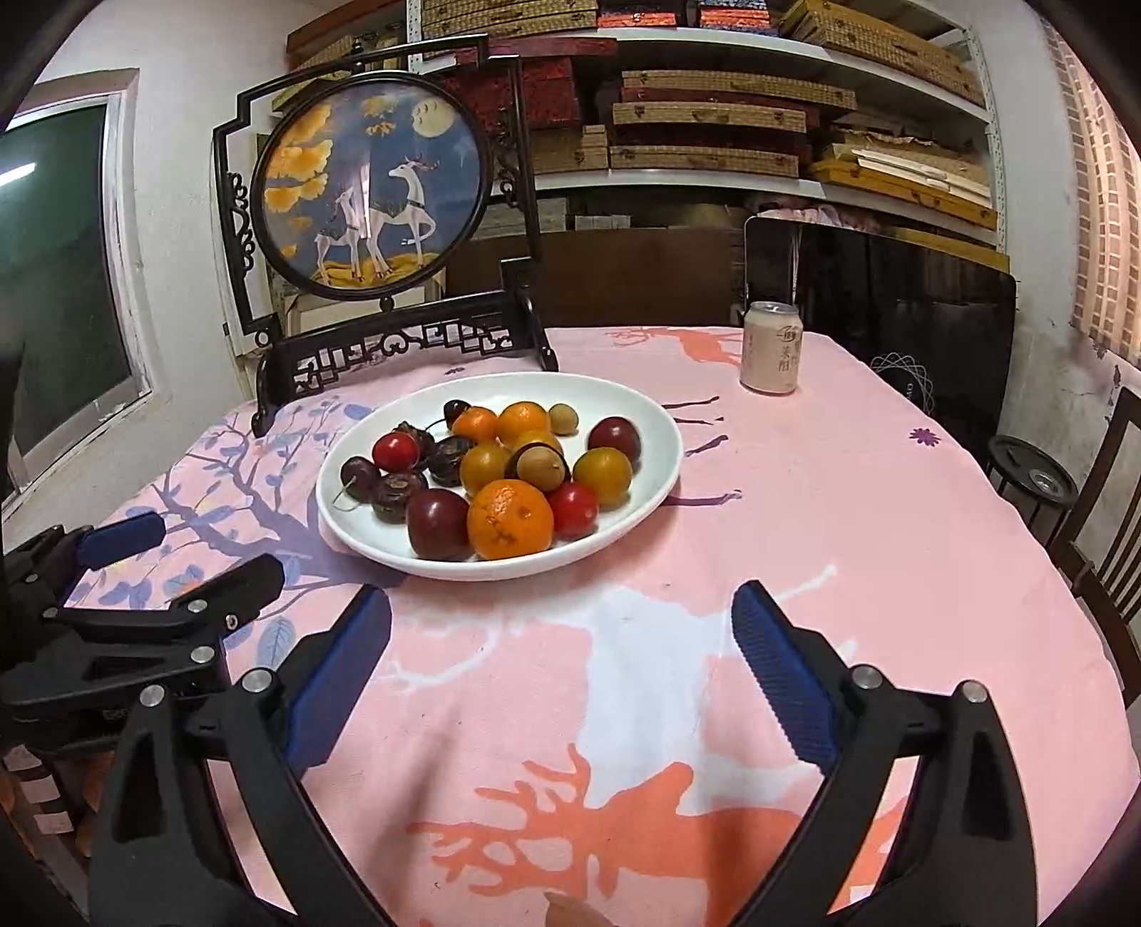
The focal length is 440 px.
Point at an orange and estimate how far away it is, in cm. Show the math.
Location: (508, 516)
Edges: (467, 524), (552, 512)
Span in the image = sqrt((552 - 467)^2 + (524 - 512)^2) = 86 px
True span: about 4.3 cm
Depth = focal length * true span / span in the image = 440 * 4.3 / 86 = 22.0 cm
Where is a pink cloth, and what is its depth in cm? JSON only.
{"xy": [576, 731], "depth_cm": 15.5}
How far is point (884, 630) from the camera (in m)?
0.165
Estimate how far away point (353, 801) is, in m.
0.122
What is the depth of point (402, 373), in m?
0.543
